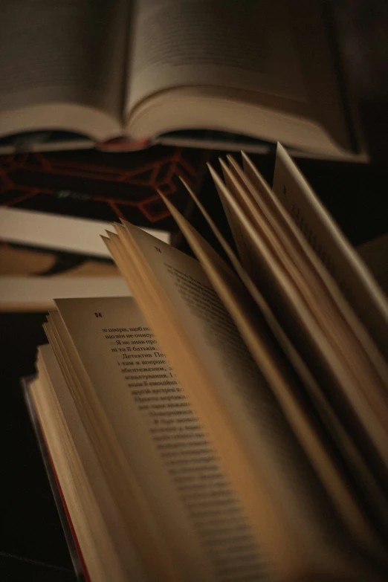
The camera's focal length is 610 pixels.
Is distance camera to point <347, 326> smaller than 630 mm? Answer yes or no. Yes.
Can you measure the book page at <232, 404> to point <216, 490>? ~51 mm
Range to the book page at <232, 404>? Its depth is about 241 mm.
